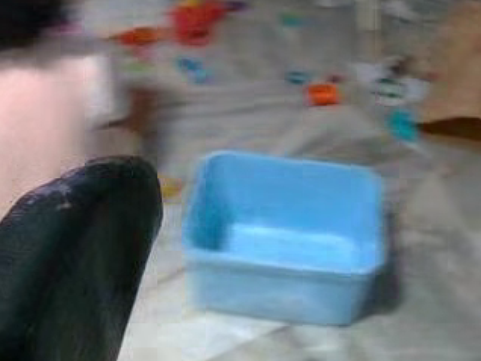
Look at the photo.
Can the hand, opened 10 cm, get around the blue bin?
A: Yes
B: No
B: No

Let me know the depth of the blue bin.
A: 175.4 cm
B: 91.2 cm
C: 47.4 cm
B: 91.2 cm

